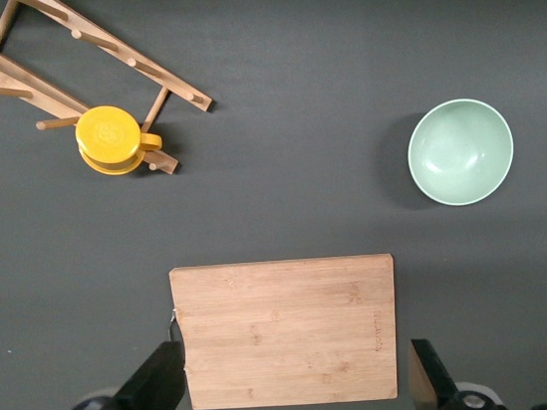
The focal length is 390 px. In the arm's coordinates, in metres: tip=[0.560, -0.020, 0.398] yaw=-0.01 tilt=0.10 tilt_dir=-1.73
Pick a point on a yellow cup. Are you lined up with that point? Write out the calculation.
Yellow cup: pixel (114, 145)
Where the gripper would land: (318, 210)
Gap right in the image ≈ -0.231 m
Gap up in the image ≈ 0.098 m
Image right, in the arm's axes = (cos(yaw), sin(yaw)) = (cos(-0.01), sin(-0.01)) = (1.000, -0.010)
Image up, in the arm's axes = (-sin(yaw), cos(yaw)) = (0.010, 1.000)
Move = gap right · image right + gap up · image up = -0.231 · (1.000, -0.010) + 0.098 · (0.010, 1.000) = (-0.230, 0.100) m
New position = tip + move = (0.560, -0.020) + (-0.230, 0.100) = (0.330, 0.080) m
Length of the move = √((-0.230)² + 0.100²) = 0.251 m
Lined up (within 0.02 m)? 0.251 ≥ 0.02, so no
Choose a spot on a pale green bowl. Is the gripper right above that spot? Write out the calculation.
Pale green bowl: pixel (461, 144)
Where the gripper would land: (318, 210)
Gap right in the image ≈ 0.197 m
Gap up in the image ≈ 0.091 m
Image right, in the arm's axes = (cos(yaw), sin(yaw)) = (cos(-0.01), sin(-0.01)) = (1.000, -0.010)
Image up, in the arm's axes = (-sin(yaw), cos(yaw)) = (0.010, 1.000)
Move = gap right · image right + gap up · image up = 0.197 · (1.000, -0.010) + 0.091 · (0.010, 1.000) = (0.198, 0.089) m
New position = tip + move = (0.560, -0.020) + (0.198, 0.089) = (0.758, 0.069) m
Length of the move = √(0.198² + 0.089²) = 0.217 m
Lined up (within 0.02 m)? 0.217 ≥ 0.02, so no
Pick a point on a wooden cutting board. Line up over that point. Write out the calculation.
Wooden cutting board: pixel (293, 331)
Where the gripper would land: (318, 210)
Gap right in the image ≈ -0.043 m
Gap up in the image ≈ -0.183 m
Image right, in the arm's axes = (cos(yaw), sin(yaw)) = (cos(-0.01), sin(-0.01)) = (1.000, -0.010)
Image up, in the arm's axes = (-sin(yaw), cos(yaw)) = (0.010, 1.000)
Move = gap right · image right + gap up · image up = -0.043 · (1.000, -0.010) + (-0.183) · (0.010, 1.000) = (-0.045, -0.183) m
New position = tip + move = (0.560, -0.020) + (-0.045, -0.183) = (0.515, -0.203) m
Length of the move = √((-0.045)² + (-0.183)²) = 0.188 m
Lined up already (within 0.02 m)? 0.188 ≥ 0.02, so no
